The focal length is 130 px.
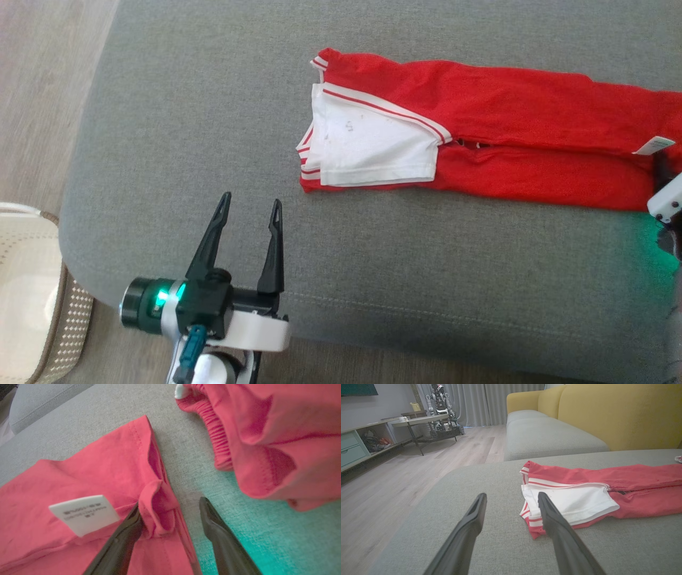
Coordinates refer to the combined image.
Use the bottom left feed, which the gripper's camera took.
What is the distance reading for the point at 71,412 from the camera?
15.8 centimetres

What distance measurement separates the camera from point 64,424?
0.154m

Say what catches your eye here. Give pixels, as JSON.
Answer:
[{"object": "hem", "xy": [157, 508]}, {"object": "white label", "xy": [85, 513]}]

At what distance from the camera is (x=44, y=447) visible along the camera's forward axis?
151 millimetres

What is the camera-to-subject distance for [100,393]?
0.497 feet

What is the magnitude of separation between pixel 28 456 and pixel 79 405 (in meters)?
0.088

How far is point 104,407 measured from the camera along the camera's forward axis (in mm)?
149

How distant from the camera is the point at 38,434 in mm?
167

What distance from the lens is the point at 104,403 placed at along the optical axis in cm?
14.8

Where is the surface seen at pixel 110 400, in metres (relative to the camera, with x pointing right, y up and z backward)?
(-0.068, 0.104, -0.148)

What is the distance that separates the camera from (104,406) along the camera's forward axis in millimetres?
149

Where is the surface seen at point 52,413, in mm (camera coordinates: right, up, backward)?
(-166, 108, -177)
